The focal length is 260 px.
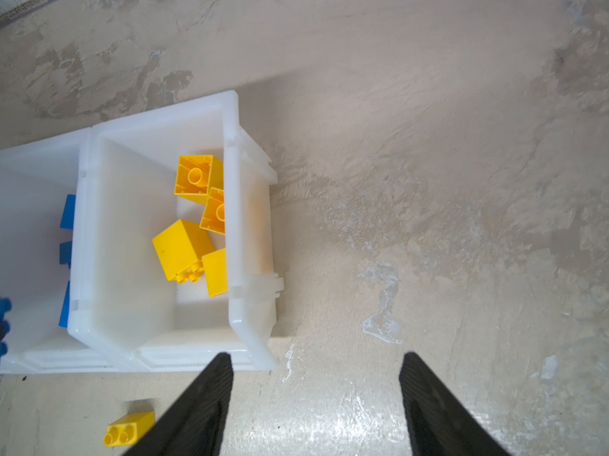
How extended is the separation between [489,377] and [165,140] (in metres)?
0.294

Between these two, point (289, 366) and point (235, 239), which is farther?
point (289, 366)

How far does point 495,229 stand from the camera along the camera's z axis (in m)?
0.189

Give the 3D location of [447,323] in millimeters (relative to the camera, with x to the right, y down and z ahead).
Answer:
(108, 68, 191)

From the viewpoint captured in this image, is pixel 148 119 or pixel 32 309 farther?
pixel 32 309

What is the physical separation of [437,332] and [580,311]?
9.5cm

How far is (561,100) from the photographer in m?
0.187

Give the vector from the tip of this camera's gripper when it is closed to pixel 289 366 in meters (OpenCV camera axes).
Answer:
(-0.016, 0.060, 0.125)

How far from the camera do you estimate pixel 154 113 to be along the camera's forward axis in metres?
0.187

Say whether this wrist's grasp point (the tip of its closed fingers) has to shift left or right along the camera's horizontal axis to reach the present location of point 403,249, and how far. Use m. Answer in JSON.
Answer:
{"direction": "right", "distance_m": 0.077}

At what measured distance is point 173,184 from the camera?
0.861 ft

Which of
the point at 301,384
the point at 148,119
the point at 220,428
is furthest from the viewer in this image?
the point at 301,384

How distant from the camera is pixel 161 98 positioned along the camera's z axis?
296 mm

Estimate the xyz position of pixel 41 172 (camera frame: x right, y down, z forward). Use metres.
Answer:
(-0.241, -0.048, 0.247)

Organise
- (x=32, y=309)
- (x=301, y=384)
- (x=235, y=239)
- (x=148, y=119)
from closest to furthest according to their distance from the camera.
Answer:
(x=235, y=239) < (x=148, y=119) < (x=301, y=384) < (x=32, y=309)

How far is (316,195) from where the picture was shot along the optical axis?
231mm

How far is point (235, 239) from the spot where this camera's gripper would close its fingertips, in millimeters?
90

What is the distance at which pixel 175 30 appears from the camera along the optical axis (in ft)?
0.998

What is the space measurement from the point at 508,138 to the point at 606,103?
0.229ft

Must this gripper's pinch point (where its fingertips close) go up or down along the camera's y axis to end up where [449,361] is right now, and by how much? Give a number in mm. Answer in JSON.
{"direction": "down", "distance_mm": 44}

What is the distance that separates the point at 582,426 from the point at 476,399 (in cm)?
6.3

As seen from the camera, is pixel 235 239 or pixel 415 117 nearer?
pixel 235 239

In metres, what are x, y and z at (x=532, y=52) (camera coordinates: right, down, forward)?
(0.186, -0.134, 0.197)

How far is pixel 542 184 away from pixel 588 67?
0.310 feet

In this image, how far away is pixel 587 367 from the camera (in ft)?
0.539

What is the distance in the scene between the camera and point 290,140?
24.5cm

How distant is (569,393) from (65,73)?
597 mm
